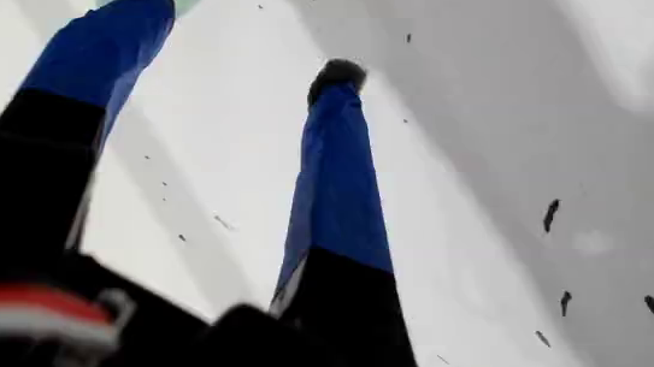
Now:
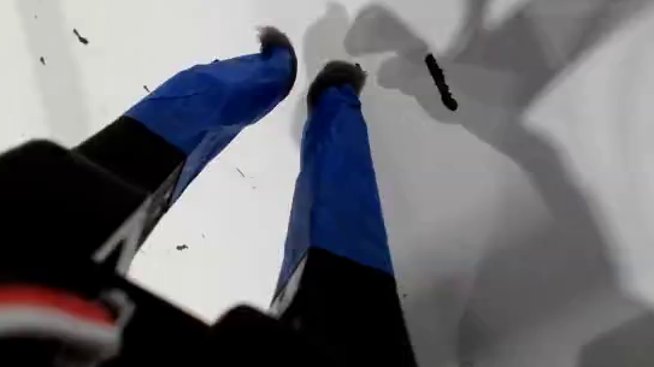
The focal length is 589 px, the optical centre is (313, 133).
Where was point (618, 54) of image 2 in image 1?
out of view
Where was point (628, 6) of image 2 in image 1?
out of view
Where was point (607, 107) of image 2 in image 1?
out of view
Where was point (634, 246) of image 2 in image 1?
out of view
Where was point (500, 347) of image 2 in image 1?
out of view
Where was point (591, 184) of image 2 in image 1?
out of view
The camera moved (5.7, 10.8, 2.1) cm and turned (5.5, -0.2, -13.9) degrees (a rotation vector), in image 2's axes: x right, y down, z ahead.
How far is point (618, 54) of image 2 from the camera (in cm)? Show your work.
Match in image 1: out of view, so can't triangulate
Depth by eye ≈ 14.1 cm
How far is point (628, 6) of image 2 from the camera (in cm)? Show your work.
Match in image 1: out of view, so can't triangulate
Depth by eye ≈ 13.7 cm
